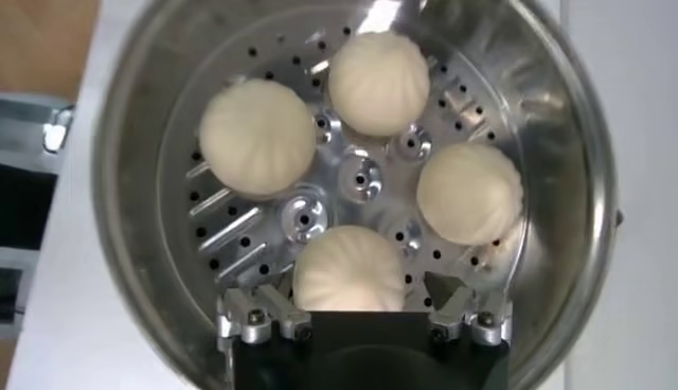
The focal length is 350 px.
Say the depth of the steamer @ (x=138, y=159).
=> about 19.9 centimeters
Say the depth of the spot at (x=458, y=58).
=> about 28.7 centimeters
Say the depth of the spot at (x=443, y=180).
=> about 23.6 centimeters
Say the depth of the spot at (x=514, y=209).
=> about 22.8 centimeters
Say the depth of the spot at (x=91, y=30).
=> about 110.9 centimeters
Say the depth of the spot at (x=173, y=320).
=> about 18.1 centimeters
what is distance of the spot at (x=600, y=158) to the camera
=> about 21.1 centimeters
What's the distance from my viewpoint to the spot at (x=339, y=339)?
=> about 14.3 centimeters
